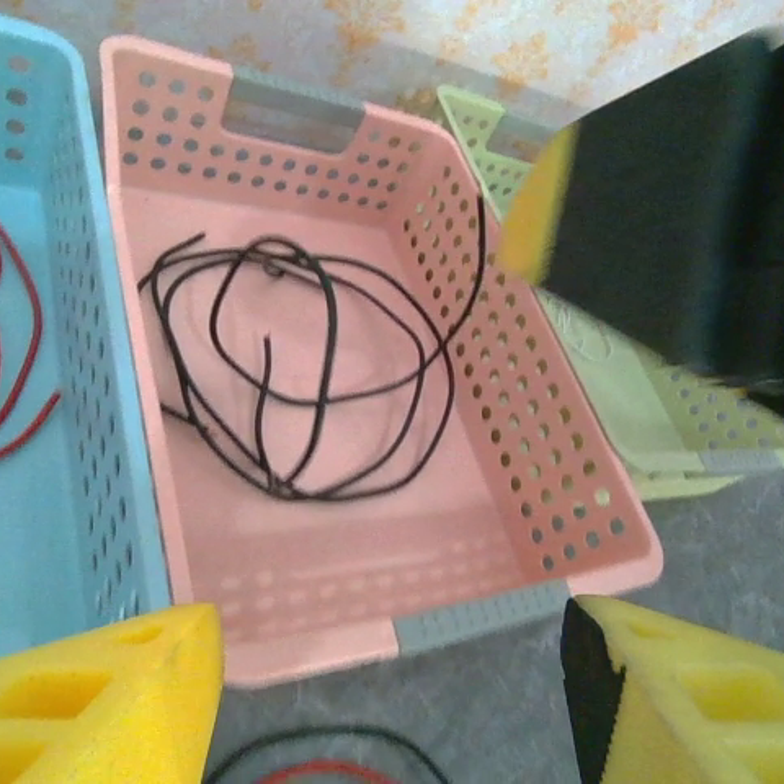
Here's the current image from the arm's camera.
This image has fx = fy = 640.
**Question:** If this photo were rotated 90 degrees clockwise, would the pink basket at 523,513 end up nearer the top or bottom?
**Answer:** Bottom.

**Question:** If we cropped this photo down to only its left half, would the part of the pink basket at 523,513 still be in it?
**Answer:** No.

